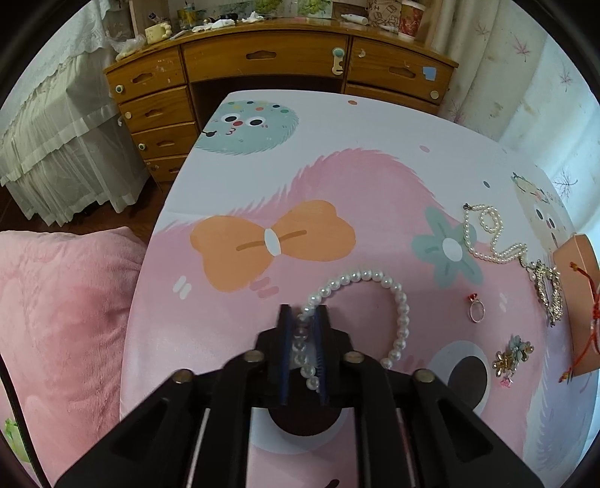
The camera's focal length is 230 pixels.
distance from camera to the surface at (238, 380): 6.6 cm
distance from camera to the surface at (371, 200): 17.1 cm
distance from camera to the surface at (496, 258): 14.9 cm
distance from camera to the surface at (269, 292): 13.5 cm
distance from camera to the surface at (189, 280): 13.6 cm
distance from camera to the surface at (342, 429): 9.9 cm
